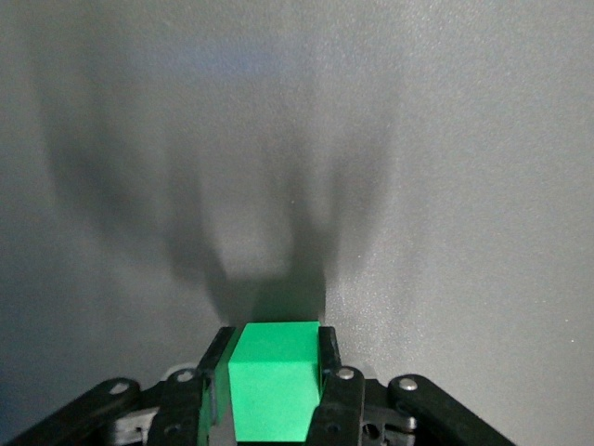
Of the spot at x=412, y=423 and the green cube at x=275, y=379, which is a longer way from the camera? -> The green cube at x=275, y=379
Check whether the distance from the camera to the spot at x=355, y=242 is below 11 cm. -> Nope
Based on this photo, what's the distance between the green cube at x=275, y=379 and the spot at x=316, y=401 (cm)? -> 1.8 cm
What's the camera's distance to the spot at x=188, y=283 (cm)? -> 16.5 cm
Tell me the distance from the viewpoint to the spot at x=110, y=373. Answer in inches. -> 7.1 in
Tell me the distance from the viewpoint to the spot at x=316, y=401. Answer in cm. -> 13.5 cm
